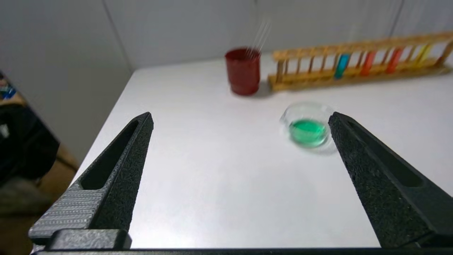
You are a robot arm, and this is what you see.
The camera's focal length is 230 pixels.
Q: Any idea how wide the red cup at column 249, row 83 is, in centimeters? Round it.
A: 7 cm
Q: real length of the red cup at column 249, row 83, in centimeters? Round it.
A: 11 cm
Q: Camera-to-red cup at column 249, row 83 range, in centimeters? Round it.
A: 51 cm
